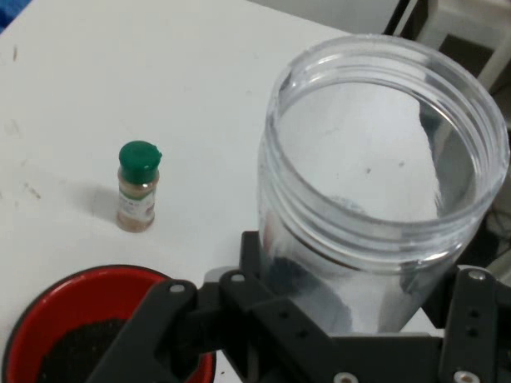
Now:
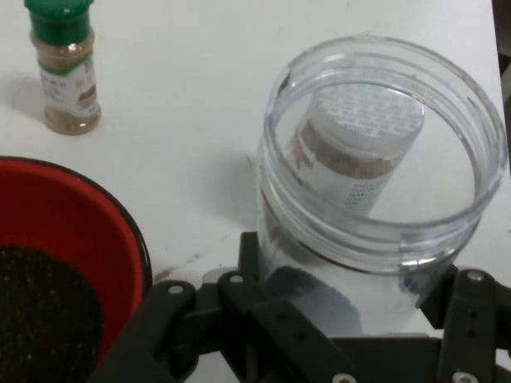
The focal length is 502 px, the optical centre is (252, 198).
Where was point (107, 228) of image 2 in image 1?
hidden
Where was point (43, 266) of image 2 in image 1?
hidden
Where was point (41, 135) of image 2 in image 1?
[115, 233]
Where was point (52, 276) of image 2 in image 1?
hidden
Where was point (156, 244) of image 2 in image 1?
hidden
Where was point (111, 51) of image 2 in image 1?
hidden
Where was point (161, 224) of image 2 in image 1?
hidden
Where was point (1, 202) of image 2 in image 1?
[110, 292]
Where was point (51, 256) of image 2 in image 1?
hidden
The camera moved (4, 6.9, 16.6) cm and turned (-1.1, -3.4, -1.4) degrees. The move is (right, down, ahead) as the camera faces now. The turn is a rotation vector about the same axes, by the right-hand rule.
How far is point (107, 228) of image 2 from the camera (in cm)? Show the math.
Same point in image 1: hidden, so can't triangulate
Depth by eye ≈ 26.7 cm
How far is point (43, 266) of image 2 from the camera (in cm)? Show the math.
Same point in image 1: hidden, so can't triangulate
Depth by eye ≈ 28.8 cm
